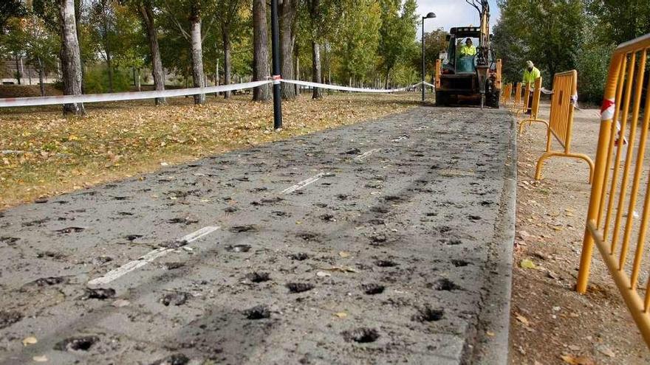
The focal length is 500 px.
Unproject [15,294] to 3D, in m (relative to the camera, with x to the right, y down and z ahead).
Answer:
(-1.69, 0.61, 2.73)

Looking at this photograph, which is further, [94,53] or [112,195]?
[94,53]

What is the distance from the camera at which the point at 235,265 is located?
10.4ft

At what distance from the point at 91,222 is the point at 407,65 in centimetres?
5745

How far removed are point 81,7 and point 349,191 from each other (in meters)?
29.4

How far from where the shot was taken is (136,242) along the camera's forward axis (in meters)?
3.57

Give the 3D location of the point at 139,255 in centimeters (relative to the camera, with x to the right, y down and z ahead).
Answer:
(-123, 48, 331)

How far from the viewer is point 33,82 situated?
65312 millimetres

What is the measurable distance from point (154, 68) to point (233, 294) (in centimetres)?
2055

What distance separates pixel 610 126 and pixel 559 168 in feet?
15.5

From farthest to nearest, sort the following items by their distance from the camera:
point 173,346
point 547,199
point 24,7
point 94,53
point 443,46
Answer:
point 443,46 > point 94,53 > point 24,7 > point 547,199 > point 173,346

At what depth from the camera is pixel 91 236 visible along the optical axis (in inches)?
146

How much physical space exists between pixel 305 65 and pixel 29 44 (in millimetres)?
25156

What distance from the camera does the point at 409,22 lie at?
47.8m

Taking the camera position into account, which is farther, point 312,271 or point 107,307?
point 312,271

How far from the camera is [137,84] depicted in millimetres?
54562

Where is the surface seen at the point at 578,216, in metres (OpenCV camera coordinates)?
(2.50, 0.33, 4.92)

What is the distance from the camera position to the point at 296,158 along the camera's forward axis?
7219 mm

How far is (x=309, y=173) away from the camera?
612 centimetres

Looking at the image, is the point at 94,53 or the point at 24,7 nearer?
the point at 24,7

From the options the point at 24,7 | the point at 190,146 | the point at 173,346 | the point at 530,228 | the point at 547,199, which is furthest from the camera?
the point at 24,7

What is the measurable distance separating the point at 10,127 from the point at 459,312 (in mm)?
11876

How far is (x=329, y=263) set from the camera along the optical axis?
3.21 meters
